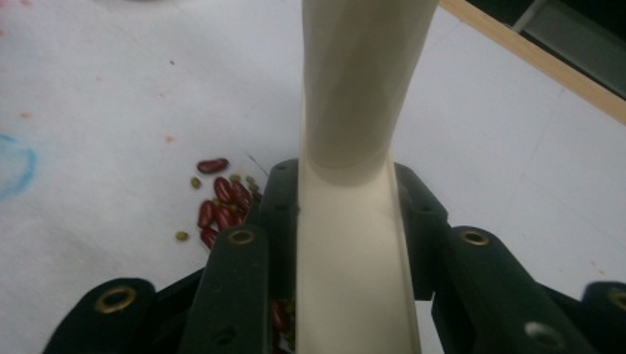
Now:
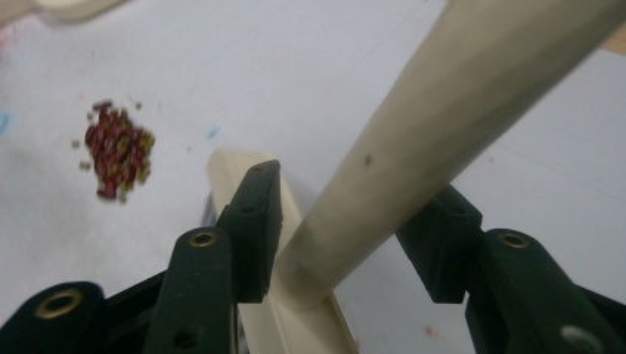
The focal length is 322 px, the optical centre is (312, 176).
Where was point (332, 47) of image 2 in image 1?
[494, 132]
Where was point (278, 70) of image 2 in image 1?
[443, 151]
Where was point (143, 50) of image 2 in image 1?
[252, 76]
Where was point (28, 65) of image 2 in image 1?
[59, 57]
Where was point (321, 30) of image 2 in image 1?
[472, 103]
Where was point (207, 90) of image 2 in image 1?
hidden
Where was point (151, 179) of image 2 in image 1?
hidden
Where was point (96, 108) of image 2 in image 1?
[203, 168]
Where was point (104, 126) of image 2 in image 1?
[226, 207]
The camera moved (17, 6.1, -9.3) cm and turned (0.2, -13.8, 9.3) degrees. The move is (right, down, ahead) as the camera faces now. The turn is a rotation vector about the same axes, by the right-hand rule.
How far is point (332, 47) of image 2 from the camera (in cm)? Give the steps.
Same point in image 1: (494, 132)
Lens distortion: small
Corrected for the turn = (494, 132) rotated by (-0.2, 13.8, -9.3) degrees = (602, 83)
Shift in x = 602 - 332 = 270 px
Pixels from centre = 602 - 312 = 290 px
Depth = (focal length × move right - pixels from centre × move ahead) / shift = (322 × 17 - 290 × (-9.3)) / 270 = (5474 - (-2697)) / 270 = 8171 / 270 = 30.3 cm
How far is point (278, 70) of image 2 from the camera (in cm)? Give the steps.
Same point in image 1: (443, 151)
Lens distortion: small
Corrected for the turn = (443, 151) rotated by (-0.2, 13.8, -9.3) degrees = (538, 118)
Shift in x = 538 - 278 = 260 px
Pixels from centre = 538 - 312 = 226 px
Depth = (focal length × move right - pixels from centre × move ahead) / shift = (322 × 17 - 226 × (-9.3)) / 260 = (5474 - (-2101.8)) / 260 = 7575.8 / 260 = 29.1 cm
